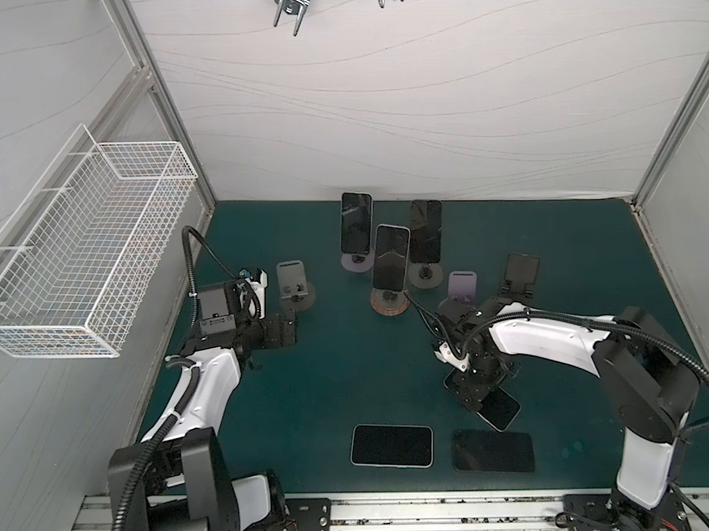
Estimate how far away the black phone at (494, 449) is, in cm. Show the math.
Endpoints: (454, 449), (534, 449)
True size ≈ 14.9 cm
Size in pixels = 534 - 454 = 80 px
Focal length ≈ 450 px
Depth = focal length · true size / size in pixels = 450 · 14.9 / 80 = 83.8 cm
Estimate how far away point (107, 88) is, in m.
0.858
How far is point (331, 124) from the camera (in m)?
1.086
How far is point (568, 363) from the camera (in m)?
0.573
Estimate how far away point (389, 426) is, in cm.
85.2
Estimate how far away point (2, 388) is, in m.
0.619
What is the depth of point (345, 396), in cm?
89.9
